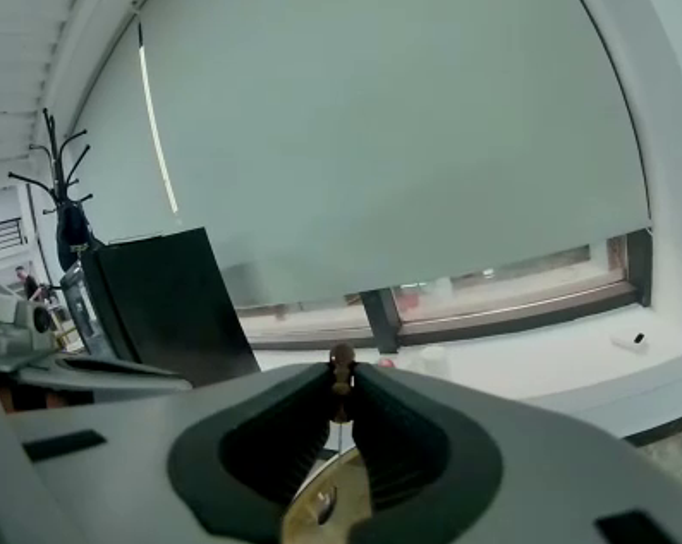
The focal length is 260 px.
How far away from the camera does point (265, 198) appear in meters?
0.897

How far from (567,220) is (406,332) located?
664 millimetres

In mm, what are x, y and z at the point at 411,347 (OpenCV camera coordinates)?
(264, 290, 958)

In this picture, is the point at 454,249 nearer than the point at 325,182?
Yes

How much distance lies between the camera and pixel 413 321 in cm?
102.8

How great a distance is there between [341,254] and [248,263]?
43.0cm

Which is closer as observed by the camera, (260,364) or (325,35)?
(325,35)

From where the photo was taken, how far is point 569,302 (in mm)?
702

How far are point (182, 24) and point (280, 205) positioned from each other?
1037mm

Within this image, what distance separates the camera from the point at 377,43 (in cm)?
56.5

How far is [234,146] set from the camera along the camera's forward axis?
2.880ft

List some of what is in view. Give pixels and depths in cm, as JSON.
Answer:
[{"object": "spoon", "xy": [337, 362], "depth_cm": 11.0}]

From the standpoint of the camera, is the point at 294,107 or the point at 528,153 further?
the point at 294,107

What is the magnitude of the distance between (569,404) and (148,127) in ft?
6.627

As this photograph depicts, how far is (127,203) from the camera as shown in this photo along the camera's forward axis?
1364 mm

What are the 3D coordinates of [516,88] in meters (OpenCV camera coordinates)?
(0.445, -0.454, 0.478)

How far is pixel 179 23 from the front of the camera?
781mm

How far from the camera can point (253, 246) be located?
0.998m
